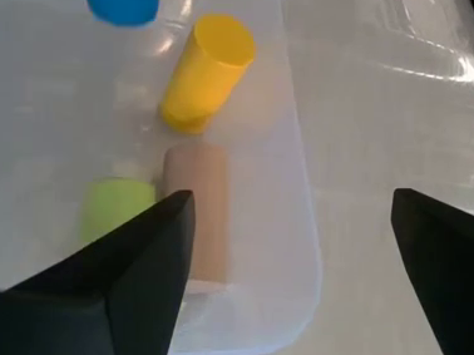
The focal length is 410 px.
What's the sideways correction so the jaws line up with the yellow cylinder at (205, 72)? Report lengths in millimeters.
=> Left 31mm
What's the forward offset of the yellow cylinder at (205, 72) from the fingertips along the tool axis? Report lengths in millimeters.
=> 84mm
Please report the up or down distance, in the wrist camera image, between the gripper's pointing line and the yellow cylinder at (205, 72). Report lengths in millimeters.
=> Up 24mm
